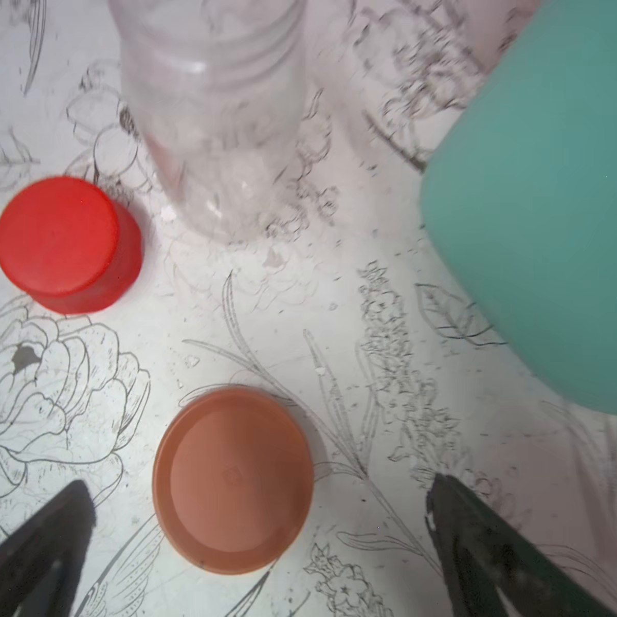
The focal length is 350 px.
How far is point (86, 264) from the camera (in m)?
0.183
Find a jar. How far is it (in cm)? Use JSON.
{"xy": [210, 56], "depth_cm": 10.0}
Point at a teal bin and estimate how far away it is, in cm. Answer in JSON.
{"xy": [594, 189], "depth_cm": 12.3}
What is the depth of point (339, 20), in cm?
25.8
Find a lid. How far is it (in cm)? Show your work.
Pixel: (234, 468)
Edge pixels: (153, 480), (313, 480)
Apparent size = 313 - 153 = 160 px
Actual size ~ 8.0 cm
Distance from the camera = focal length * actual size / apparent size = 350 * 8.0 / 160 = 17.5 cm
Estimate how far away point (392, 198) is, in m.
0.231
